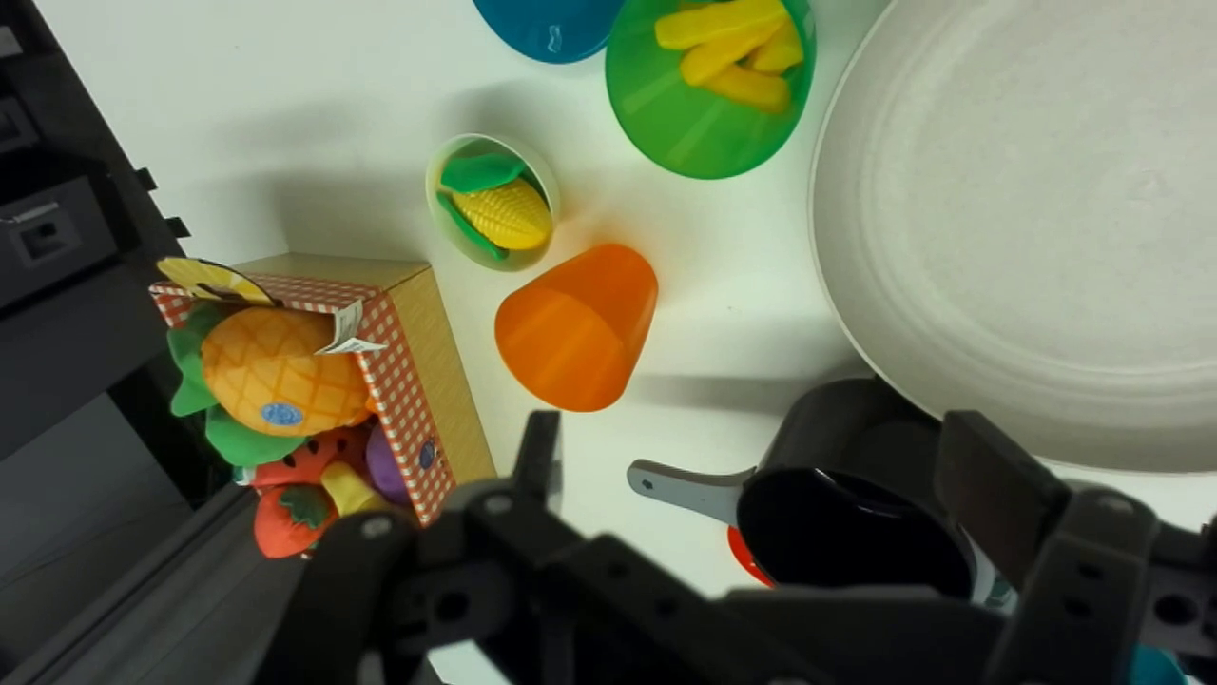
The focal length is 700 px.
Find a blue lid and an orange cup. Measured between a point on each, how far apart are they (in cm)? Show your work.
Blue lid: at (555, 29), depth ≈ 33.4 cm
Orange cup: at (572, 322), depth ≈ 36.5 cm
Gap across the image ≈ 13.9 cm
Depth gap = 36.5 - 33.4 = 3.1 cm
Straight-line distance = √(gap across the image² + depth gap²) = √(13.9² + 3.1²) = 14.2 cm
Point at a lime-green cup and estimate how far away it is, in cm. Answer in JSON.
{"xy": [707, 136], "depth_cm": 27.8}
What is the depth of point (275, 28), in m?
0.412
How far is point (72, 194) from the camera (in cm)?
145.3
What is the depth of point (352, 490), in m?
0.506
